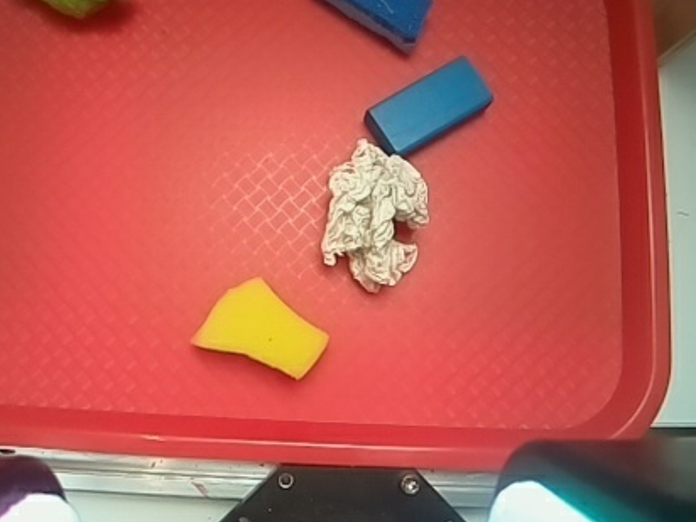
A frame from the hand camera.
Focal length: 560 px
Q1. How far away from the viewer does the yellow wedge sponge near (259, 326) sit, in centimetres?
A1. Roughly 26.5 centimetres.

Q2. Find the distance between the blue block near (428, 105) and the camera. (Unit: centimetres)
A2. Roughly 30.4 centimetres.

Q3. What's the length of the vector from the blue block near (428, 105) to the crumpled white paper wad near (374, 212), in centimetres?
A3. Roughly 7.3 centimetres.

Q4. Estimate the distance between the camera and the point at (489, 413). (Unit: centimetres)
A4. Roughly 29.6 centimetres.

